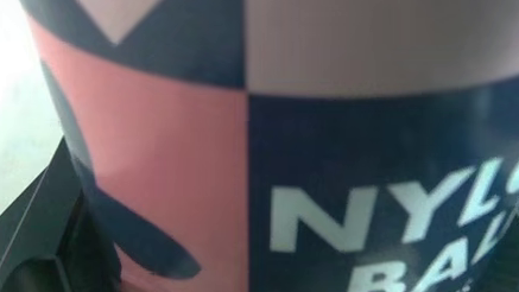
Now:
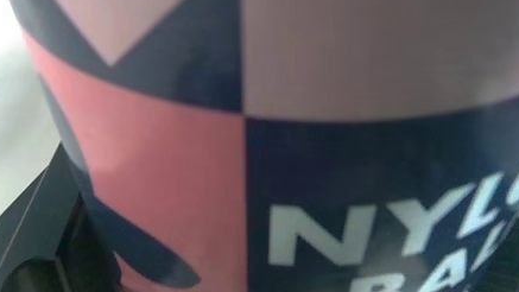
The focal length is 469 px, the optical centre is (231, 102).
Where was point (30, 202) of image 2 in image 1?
on the gripper
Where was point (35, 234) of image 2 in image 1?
on the gripper
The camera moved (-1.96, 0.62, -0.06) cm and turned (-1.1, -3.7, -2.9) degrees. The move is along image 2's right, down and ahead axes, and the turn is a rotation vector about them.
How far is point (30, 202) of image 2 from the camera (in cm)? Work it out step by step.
In image 1: it moves with the camera, so can't triangulate
Depth by eye ≈ 6.4 cm
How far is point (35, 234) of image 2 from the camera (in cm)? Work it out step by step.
In image 1: it moves with the camera, so can't triangulate
Depth by eye ≈ 6.0 cm
